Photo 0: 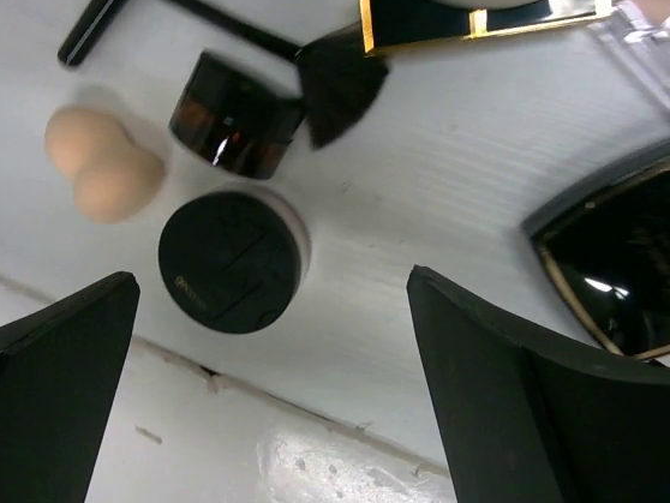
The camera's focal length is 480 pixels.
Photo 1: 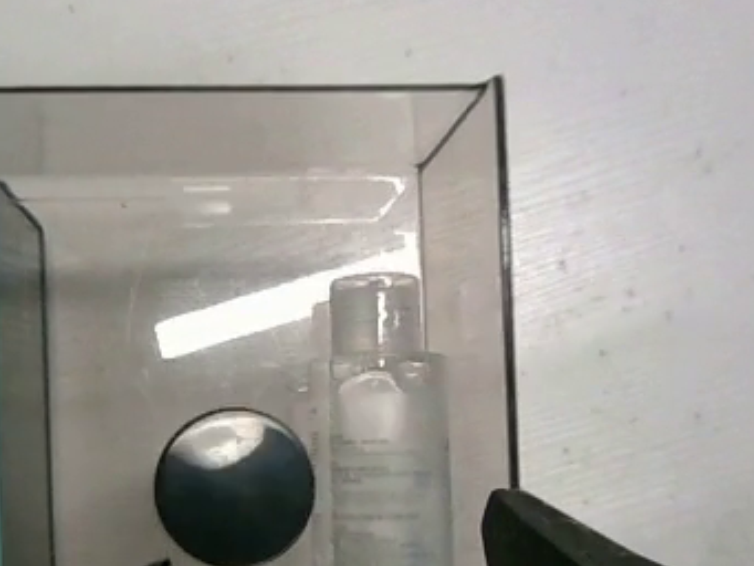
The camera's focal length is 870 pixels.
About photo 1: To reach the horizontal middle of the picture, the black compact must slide right.
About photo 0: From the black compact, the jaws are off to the right as seen in the photo.
